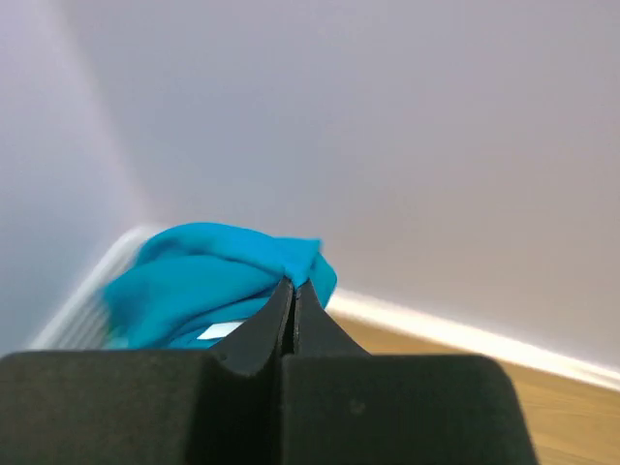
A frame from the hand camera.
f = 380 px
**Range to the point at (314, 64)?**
The camera is 31.4 cm from the point at (314, 64).

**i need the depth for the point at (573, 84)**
27.3 cm from the camera.

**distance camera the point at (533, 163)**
The depth is 33.2 cm.

